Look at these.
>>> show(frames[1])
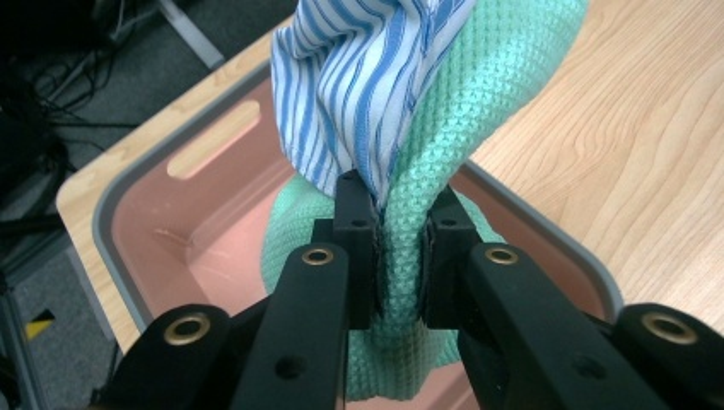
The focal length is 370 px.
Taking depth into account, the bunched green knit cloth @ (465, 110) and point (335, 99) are 3.5 cm apart.
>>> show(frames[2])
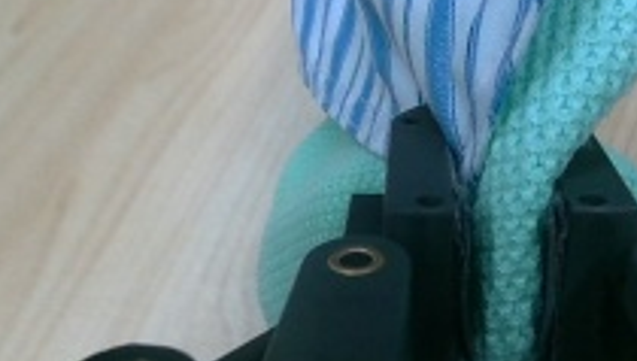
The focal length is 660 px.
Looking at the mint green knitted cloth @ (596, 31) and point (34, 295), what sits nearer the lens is the mint green knitted cloth @ (596, 31).
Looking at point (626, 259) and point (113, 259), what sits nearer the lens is point (626, 259).
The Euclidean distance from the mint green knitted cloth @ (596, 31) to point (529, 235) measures 3.0 cm.
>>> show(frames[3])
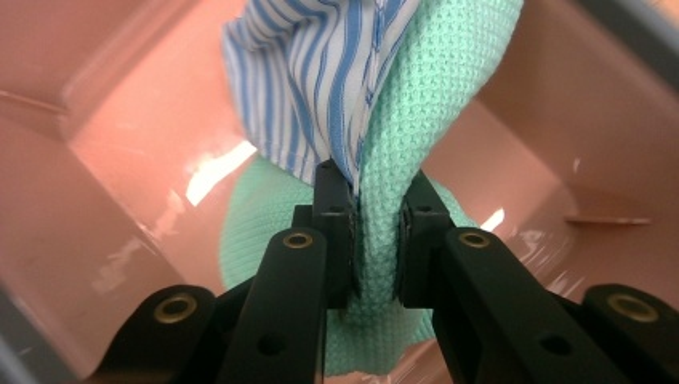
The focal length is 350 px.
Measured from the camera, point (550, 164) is 16.8 cm away.
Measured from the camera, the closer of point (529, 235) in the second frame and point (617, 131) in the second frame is point (529, 235) in the second frame.
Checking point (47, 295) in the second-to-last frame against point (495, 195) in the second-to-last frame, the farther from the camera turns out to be point (47, 295) in the second-to-last frame.
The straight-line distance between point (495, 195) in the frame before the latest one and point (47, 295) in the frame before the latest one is 18.1 cm.
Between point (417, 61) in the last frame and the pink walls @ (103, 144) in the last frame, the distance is 18.4 cm.
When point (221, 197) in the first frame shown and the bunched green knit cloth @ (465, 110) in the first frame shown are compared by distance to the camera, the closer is the bunched green knit cloth @ (465, 110) in the first frame shown.
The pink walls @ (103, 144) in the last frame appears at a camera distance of 19.2 cm.
